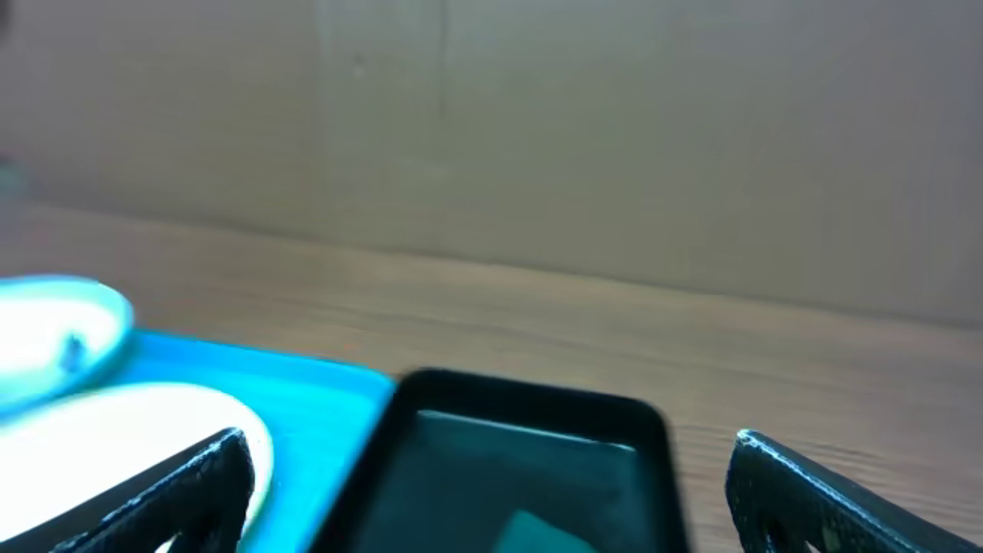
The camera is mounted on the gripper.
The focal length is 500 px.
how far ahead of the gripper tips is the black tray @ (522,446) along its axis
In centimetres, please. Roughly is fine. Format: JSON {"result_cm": 20}
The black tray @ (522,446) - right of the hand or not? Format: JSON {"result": true}
